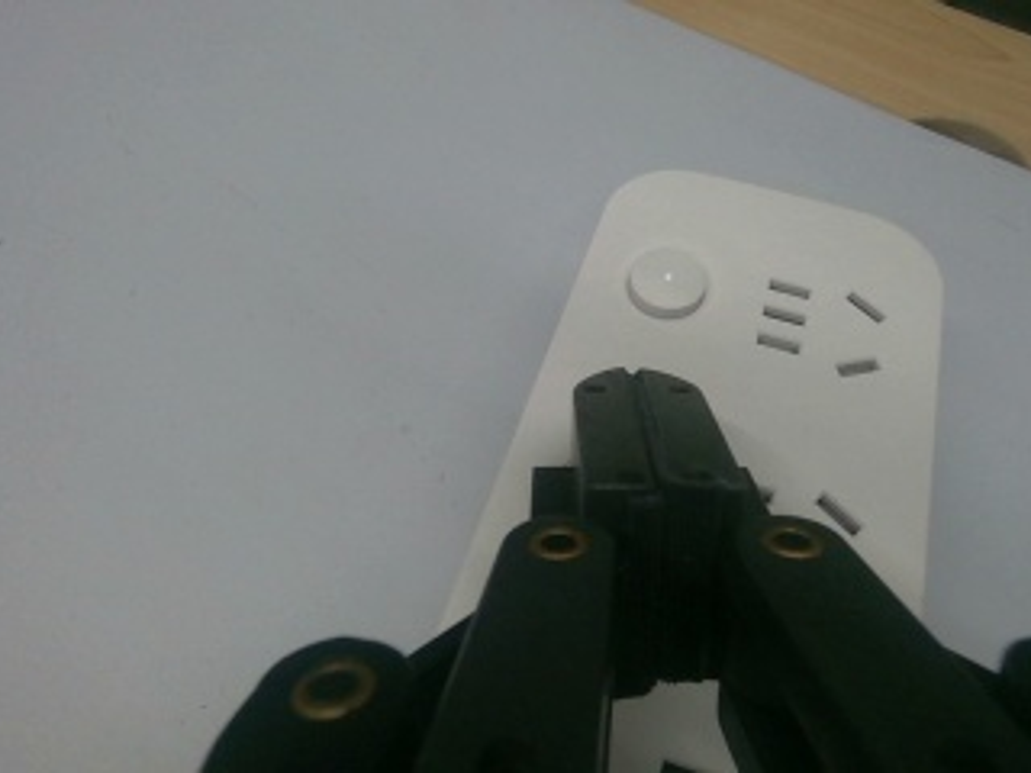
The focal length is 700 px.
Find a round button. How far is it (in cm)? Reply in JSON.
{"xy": [665, 285], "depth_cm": 12.5}
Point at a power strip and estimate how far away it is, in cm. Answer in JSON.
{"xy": [839, 323], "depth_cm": 12.4}
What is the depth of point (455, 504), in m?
0.136
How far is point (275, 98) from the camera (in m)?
0.191
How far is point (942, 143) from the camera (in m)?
0.189
